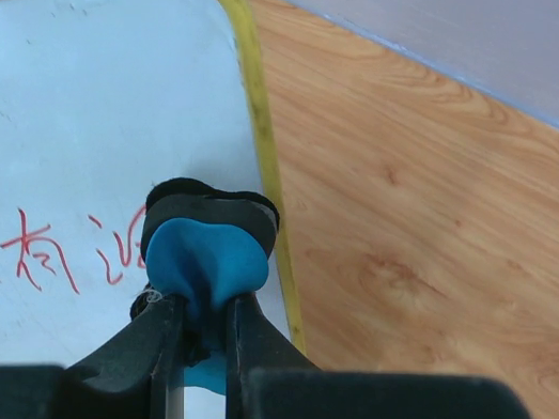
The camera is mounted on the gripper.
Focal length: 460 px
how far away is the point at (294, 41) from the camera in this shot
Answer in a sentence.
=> It's roughly 38.3 centimeters from the lens.
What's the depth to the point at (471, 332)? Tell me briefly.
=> 31.4 centimeters.
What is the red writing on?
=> The red writing is on the white board.
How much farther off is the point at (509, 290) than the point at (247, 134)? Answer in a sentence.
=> I'd say 16.9 centimeters.
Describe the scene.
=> A dark gripper holds a blue and black object over a white board with a yellow edge. Red handwriting is visible on the left of the board. A light brown wood-grain surface fills much of the right side, with a pale grey area in the top right corner.
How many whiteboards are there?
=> There is one whiteboard.
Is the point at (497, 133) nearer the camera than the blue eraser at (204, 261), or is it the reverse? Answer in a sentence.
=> I'd say the blue eraser at (204, 261).
